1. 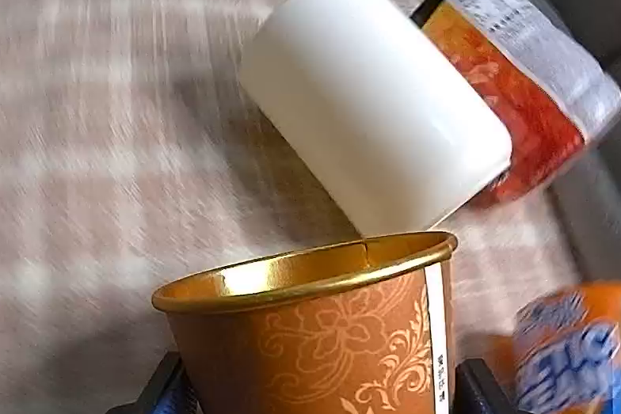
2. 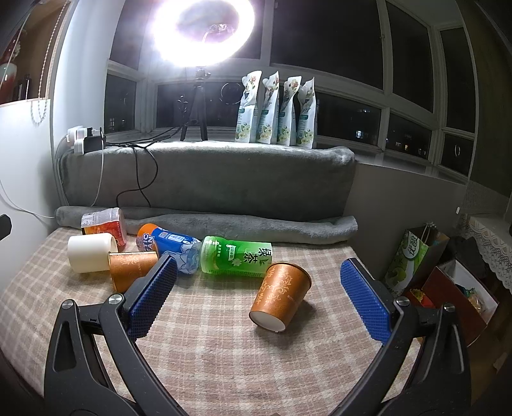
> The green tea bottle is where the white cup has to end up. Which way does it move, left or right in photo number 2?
right
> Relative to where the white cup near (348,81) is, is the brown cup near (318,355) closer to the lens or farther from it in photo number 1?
closer
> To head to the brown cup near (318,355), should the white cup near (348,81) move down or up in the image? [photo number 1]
down
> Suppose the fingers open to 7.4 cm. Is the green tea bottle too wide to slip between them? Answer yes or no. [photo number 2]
no
